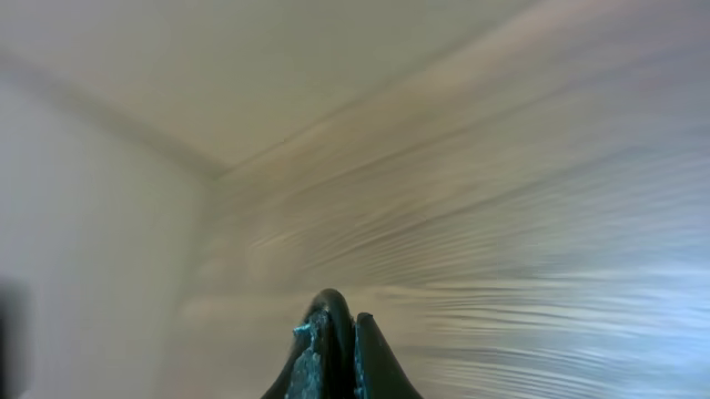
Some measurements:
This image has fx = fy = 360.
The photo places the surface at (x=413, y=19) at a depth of 541 mm.
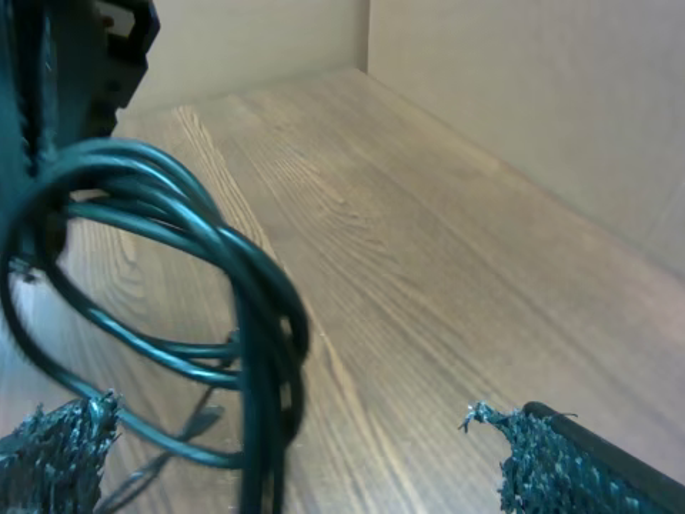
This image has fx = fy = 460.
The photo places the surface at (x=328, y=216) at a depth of 618 mm.
